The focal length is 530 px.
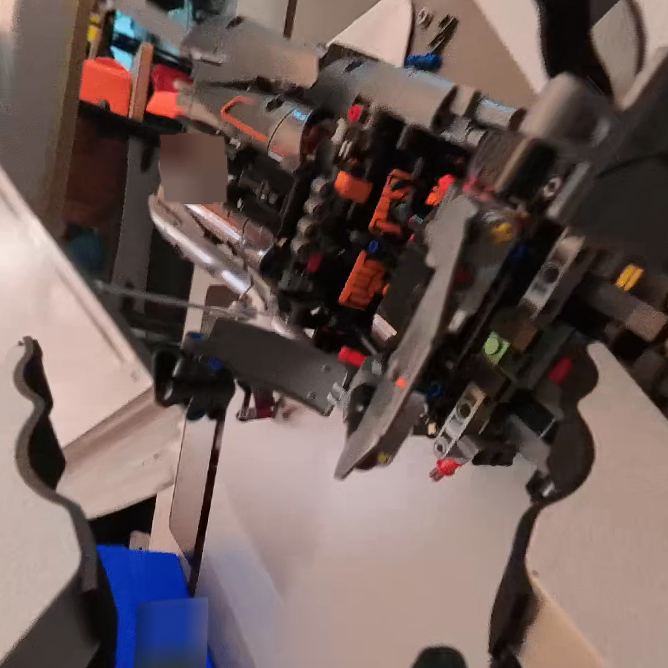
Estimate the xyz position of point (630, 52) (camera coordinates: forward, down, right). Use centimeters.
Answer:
(17.6, -8.5, 9.0)

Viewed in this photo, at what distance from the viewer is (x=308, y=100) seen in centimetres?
24.1

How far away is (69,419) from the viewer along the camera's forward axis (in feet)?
0.623

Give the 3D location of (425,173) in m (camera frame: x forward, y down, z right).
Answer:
(0.201, -0.057, 0.032)

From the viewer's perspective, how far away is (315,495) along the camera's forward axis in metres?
0.294

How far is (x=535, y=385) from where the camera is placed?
168 millimetres

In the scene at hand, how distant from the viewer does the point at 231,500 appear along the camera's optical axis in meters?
0.400

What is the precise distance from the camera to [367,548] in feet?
0.808

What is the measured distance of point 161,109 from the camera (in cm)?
230.7

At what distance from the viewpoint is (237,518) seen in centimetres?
38.3

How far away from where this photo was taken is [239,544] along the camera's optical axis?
0.372m

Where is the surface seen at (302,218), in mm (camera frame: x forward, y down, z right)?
(215, -45, -14)
